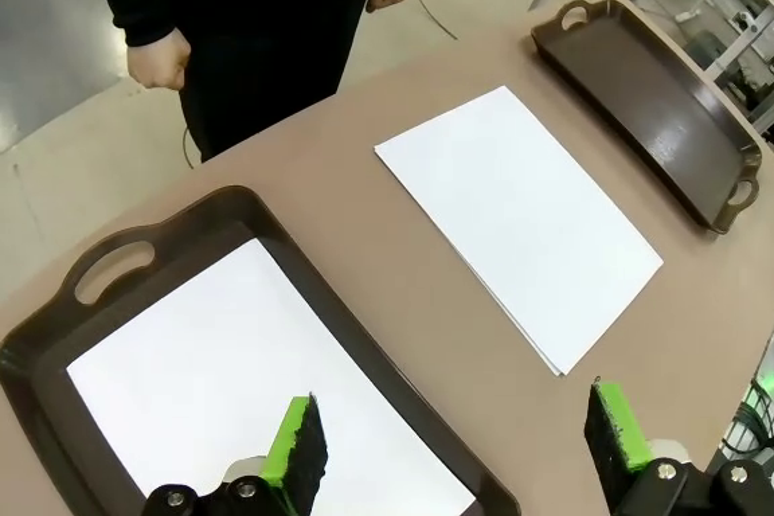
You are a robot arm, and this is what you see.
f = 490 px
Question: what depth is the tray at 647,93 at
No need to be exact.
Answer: Its depth is about 676 millimeters.

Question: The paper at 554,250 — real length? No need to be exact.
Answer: 297 millimeters or so.

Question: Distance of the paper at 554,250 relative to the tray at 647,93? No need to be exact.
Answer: My estimate is 361 millimeters.

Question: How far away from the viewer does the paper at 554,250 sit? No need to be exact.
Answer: 506 millimeters from the camera.

